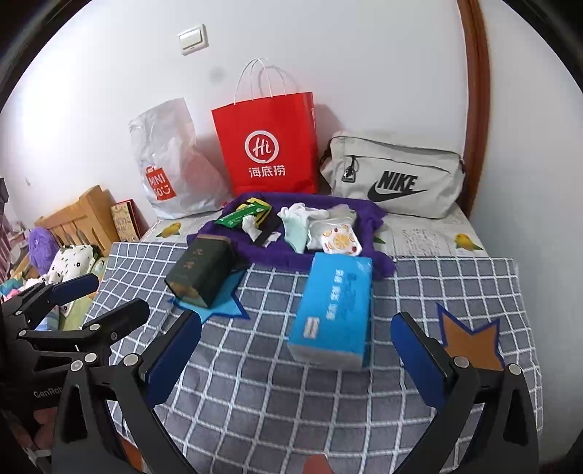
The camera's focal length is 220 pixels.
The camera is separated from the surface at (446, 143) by 51 centimetres.
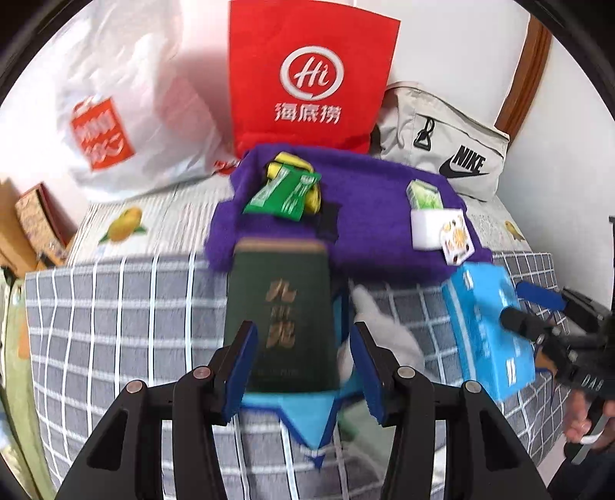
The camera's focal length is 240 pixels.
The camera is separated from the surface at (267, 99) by 27 centimetres.
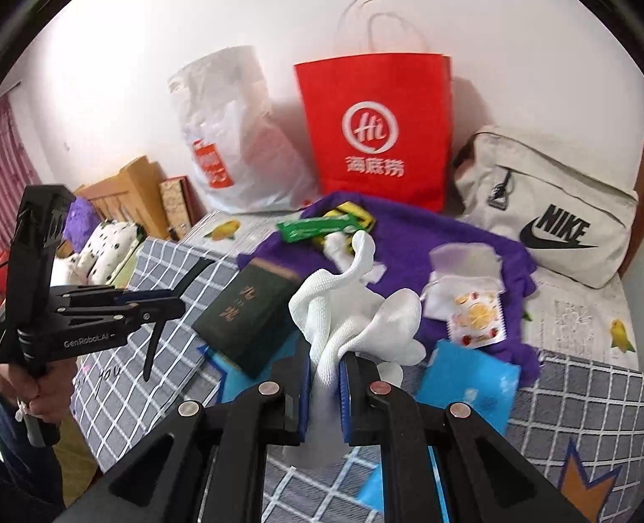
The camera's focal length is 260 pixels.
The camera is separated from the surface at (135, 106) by 62 centimetres.
